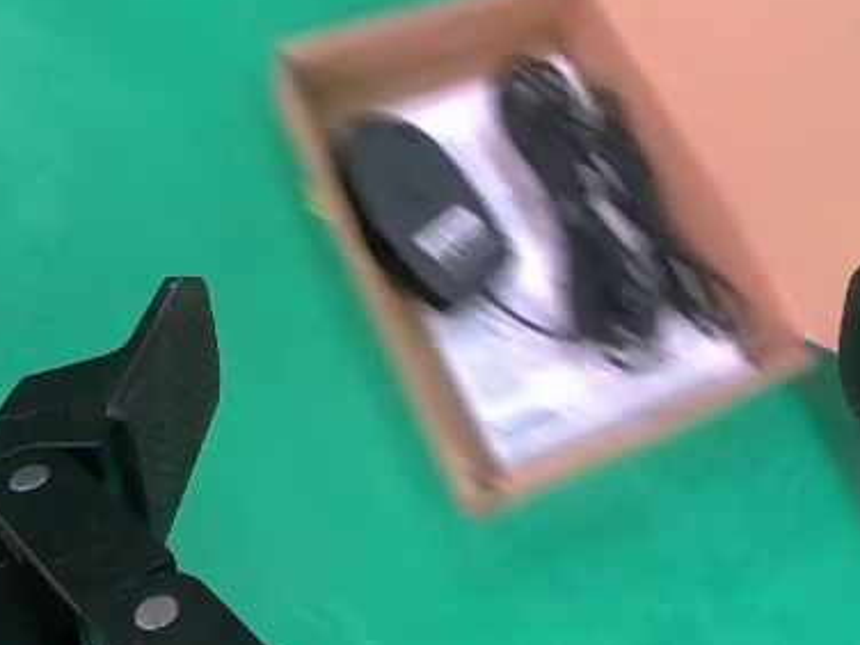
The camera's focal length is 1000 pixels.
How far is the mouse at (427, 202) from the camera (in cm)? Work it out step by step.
Physical size ~ 6.2 cm
Edges: (368, 244), (464, 178)
Size in the image = sqrt((464 - 368)**2 + (244 - 178)**2) = 116 px
Distance from the camera = focal length * physical size / size in the image = 1000 * 6.2 / 116 = 53.4 cm
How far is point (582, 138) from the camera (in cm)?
57.7
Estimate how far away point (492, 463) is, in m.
0.483
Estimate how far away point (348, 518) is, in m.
0.458
